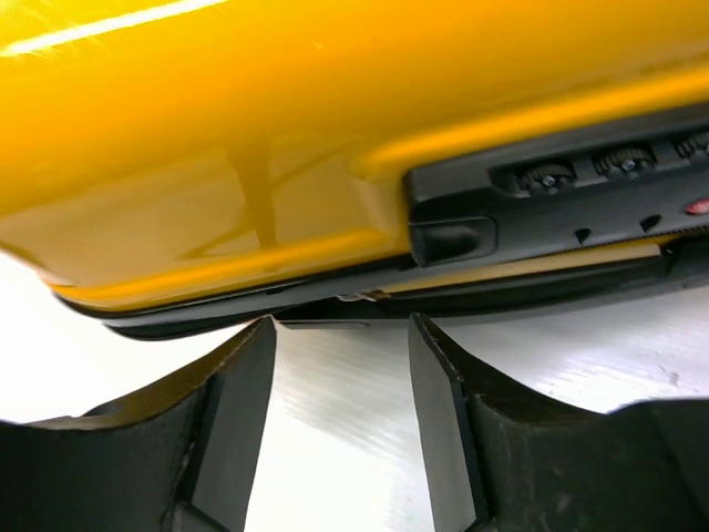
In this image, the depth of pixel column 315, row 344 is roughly 29.4 cm.
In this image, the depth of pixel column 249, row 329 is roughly 13.0 cm.
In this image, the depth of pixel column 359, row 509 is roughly 24.7 cm.
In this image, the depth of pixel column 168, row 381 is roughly 9.1 cm.
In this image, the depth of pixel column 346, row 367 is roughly 28.1 cm.
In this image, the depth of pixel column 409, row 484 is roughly 24.4 cm.
